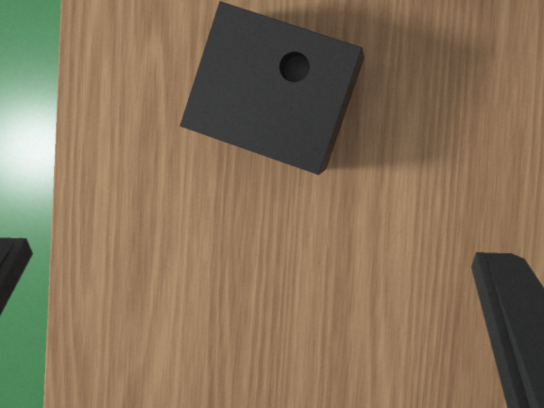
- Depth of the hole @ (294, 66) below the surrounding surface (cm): 1.6
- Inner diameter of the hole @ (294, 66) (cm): 1.5
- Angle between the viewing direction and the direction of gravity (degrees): 13
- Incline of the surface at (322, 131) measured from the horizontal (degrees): 0
